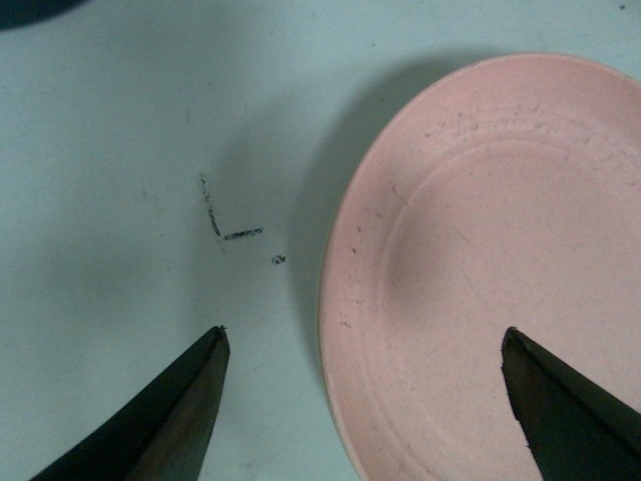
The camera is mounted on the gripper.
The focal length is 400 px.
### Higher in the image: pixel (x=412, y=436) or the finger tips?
the finger tips

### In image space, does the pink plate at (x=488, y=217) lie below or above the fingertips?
above

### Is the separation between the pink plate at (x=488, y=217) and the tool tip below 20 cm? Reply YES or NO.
YES

